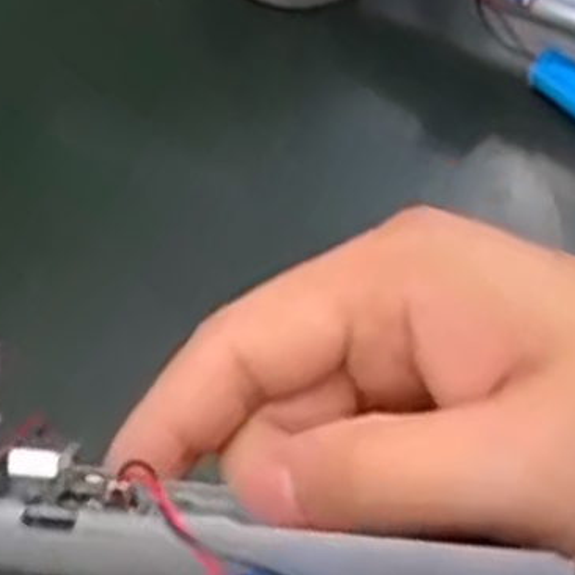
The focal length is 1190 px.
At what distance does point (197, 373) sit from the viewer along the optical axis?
23.3 centimetres

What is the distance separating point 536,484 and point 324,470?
0.04m

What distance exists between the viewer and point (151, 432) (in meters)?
0.23

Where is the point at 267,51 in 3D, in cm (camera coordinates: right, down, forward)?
(-0.7, -8.3, 41.6)

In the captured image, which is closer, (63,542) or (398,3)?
(63,542)

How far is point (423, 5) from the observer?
432 millimetres

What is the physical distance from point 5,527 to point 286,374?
0.200ft

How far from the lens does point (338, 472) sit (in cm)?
21.8

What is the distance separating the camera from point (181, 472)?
0.23 meters

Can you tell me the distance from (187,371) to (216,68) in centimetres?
19.4

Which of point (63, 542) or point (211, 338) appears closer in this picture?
point (63, 542)

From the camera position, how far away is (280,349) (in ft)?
0.76

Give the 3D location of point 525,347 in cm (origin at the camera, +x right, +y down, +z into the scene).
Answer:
(4.4, 1.1, 22.1)

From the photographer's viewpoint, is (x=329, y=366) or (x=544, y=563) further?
(x=329, y=366)

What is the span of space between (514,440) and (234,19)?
246 millimetres

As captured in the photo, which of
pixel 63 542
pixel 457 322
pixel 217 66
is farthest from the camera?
pixel 217 66

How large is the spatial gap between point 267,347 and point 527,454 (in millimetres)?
53

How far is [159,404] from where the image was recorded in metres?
0.23

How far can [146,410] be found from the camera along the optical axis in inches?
9.15

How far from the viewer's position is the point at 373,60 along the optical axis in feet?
1.40

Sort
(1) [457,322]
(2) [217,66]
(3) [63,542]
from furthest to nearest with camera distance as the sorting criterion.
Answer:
(2) [217,66] → (1) [457,322] → (3) [63,542]

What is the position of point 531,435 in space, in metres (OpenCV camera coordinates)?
(0.042, 0.026, 0.210)

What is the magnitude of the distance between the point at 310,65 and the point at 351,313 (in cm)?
20.8
